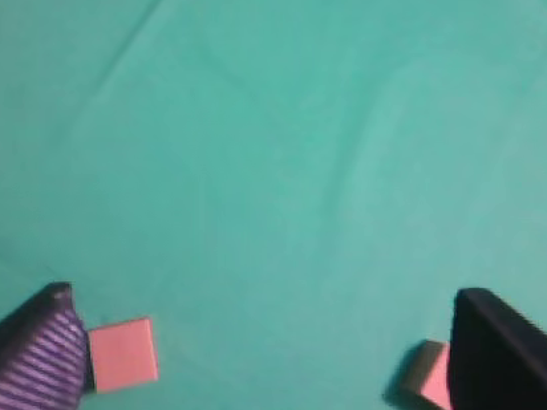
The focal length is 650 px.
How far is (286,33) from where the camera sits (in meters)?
0.394

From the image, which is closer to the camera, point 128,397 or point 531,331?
point 531,331

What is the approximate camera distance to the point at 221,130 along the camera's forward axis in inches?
14.95

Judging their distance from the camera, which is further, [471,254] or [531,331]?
[471,254]

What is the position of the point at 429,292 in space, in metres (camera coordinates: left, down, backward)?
(-0.091, 0.051, -0.389)

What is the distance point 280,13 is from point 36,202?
18.1 cm

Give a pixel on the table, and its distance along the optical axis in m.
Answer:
(280, 108), 0.388 m

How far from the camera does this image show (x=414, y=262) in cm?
39.0

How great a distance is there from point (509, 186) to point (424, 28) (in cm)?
11.2

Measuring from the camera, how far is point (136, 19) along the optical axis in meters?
0.381

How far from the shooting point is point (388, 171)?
0.394 meters

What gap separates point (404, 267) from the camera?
389 mm

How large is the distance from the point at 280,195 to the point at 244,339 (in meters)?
0.082

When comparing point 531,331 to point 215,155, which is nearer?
point 531,331

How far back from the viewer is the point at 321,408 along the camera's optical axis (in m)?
0.373

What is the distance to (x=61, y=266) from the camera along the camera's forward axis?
356 millimetres

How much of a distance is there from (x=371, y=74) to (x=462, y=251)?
0.120m

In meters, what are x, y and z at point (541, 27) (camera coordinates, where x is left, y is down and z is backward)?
(-0.175, -0.116, -0.420)
